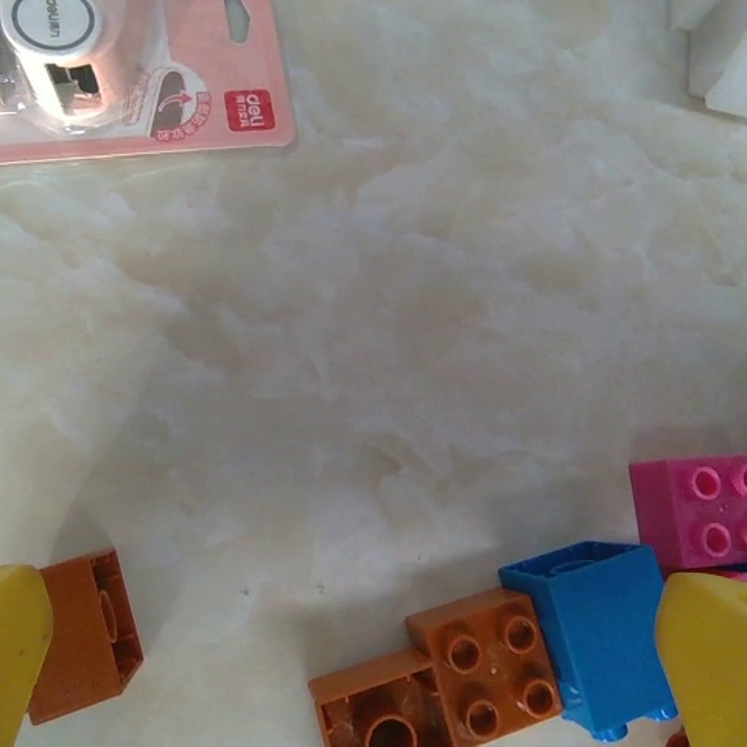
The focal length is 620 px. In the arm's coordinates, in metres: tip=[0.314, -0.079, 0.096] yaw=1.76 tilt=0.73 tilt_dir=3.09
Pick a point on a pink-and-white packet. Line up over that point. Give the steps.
Pink-and-white packet: pixel (78, 70)
Going straight down, the gripper lands at: (289, 569)
Offset right in the image: about -0.067 m
Offset up in the image: about 0.136 m
Image right, in the arm's axes = (cos(yaw), sin(yaw)) = (cos(1.76), sin(1.76)) = (-0.188, 0.982)
Image up, in the arm's axes = (-sin(yaw), cos(yaw)) = (-0.982, -0.188)
Move = offset right * image right + offset up * image up = -0.067 * (-0.188, 0.982) + 0.136 * (-0.982, -0.188) = (-0.121, -0.091) m
Goal = tip + move = (0.314, -0.079) + (-0.121, -0.091) = (0.193, -0.170) m
Length of the move = sqrt((-0.121)^2 + (-0.091)^2) = 0.151 m
Lined up before moving (within 0.02 m)? 0.151 >= 0.02, so no
